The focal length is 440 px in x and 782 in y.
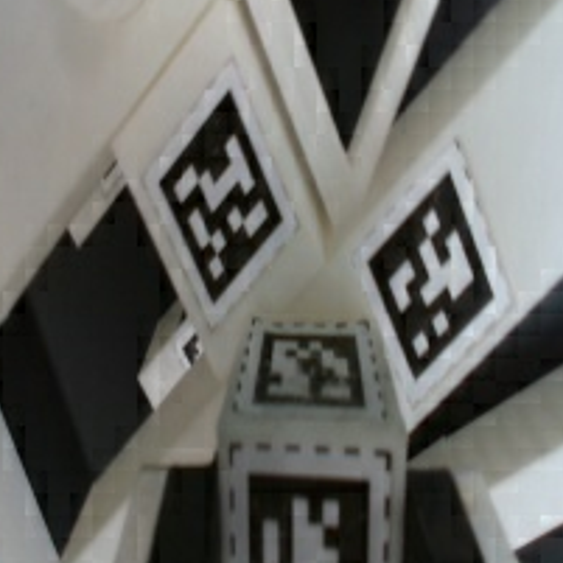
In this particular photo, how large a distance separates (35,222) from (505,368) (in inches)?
7.40

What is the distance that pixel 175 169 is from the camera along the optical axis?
98 mm

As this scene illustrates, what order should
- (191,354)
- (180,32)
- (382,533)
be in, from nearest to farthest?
(382,533) → (180,32) → (191,354)

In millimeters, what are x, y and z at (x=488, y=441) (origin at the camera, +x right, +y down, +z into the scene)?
(91, 39, 196)

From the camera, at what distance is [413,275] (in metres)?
0.10

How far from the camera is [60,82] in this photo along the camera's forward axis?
95mm

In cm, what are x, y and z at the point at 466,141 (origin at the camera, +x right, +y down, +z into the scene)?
(3.9, -1.7, 9.4)

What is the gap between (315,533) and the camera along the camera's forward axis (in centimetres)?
7.0

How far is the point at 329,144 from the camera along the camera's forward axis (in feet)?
0.34

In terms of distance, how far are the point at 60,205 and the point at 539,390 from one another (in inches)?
7.63

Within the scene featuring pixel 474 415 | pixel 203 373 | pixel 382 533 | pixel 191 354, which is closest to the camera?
pixel 382 533

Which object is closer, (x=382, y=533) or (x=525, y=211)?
(x=382, y=533)

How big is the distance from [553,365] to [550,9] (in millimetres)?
141

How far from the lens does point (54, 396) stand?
232 mm

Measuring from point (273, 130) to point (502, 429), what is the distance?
0.15m

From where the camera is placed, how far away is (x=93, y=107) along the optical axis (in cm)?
9.5

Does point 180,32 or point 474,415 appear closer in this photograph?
point 180,32

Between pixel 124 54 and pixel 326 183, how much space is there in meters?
0.05

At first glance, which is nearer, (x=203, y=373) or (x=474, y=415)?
(x=203, y=373)

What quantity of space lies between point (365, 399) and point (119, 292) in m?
0.17

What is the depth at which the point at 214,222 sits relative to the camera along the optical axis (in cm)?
10.0

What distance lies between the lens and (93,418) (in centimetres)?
23.3

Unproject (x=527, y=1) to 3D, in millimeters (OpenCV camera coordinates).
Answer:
(55, -35, 98)
